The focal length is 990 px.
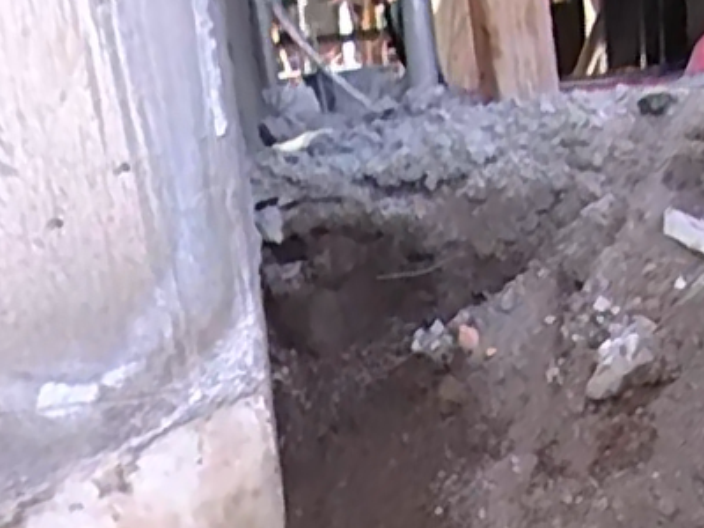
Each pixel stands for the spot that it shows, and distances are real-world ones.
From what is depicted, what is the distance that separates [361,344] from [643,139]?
480 millimetres

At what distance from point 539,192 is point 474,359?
0.24m

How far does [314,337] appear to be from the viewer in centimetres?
125.3

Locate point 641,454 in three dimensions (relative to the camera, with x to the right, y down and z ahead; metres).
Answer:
(0.324, 0.213, 1.063)

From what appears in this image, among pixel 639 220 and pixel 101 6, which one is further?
pixel 639 220

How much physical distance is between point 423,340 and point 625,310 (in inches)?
9.97

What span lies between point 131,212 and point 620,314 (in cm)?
56.7

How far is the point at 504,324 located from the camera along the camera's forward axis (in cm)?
123.3

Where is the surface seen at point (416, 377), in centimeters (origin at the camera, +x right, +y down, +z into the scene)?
(8.1, 14.2, 121.8)

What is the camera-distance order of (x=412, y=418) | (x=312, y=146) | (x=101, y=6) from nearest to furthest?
(x=101, y=6)
(x=412, y=418)
(x=312, y=146)

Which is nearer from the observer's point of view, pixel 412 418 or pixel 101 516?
pixel 101 516

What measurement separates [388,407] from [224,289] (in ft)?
0.90

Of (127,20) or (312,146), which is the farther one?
(312,146)

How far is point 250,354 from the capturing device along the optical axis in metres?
1.07

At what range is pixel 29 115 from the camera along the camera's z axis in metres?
1.01

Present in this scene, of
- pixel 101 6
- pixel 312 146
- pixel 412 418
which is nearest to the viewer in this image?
pixel 101 6

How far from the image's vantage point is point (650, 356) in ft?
3.54

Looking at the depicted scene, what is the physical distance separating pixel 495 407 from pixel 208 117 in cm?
47.5

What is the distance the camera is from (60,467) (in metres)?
1.06

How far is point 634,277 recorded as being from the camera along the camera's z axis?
1.21 m

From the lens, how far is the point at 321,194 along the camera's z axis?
4.268ft

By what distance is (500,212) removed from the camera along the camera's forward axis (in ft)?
4.13

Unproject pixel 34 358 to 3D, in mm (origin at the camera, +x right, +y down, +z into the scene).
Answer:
(-318, 99, 1048)
